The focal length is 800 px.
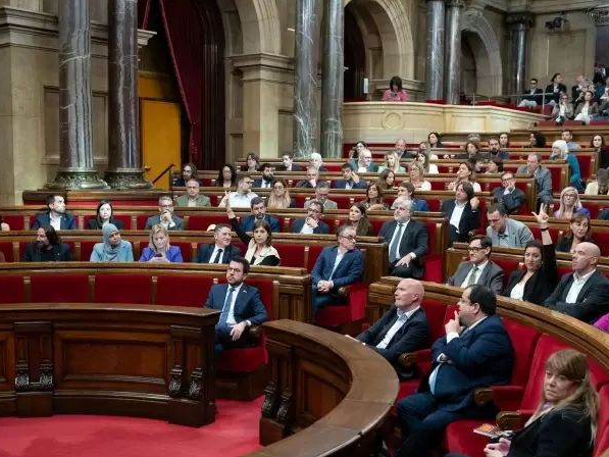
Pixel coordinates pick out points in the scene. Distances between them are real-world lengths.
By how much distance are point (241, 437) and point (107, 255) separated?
2263mm

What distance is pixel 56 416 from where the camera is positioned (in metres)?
4.12

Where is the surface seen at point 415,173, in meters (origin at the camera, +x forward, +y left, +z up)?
(7.78, -1.09, 0.53)

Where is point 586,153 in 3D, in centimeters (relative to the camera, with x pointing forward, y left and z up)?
(936, -333, 89)

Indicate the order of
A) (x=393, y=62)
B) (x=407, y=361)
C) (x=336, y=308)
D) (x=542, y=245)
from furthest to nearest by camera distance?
(x=393, y=62), (x=336, y=308), (x=542, y=245), (x=407, y=361)

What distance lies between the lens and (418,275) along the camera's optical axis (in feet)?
18.9

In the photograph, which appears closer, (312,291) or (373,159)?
(312,291)

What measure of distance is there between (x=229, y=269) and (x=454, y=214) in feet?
8.91

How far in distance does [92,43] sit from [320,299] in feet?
19.6

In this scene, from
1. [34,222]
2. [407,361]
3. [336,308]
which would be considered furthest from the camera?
[34,222]

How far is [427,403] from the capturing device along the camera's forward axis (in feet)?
10.5

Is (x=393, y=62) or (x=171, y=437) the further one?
(x=393, y=62)

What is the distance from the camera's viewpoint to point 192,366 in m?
4.06

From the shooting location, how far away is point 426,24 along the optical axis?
15541 mm

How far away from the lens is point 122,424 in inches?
158

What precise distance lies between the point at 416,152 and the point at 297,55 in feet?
8.02

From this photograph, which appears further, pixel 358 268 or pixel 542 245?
pixel 358 268

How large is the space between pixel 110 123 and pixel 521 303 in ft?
21.7

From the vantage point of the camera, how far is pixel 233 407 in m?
4.35

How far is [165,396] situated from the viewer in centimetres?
409

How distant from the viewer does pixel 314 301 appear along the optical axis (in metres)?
5.30

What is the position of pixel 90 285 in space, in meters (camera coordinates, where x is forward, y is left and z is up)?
(4.82, 1.29, -0.34)

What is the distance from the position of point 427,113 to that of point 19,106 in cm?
658
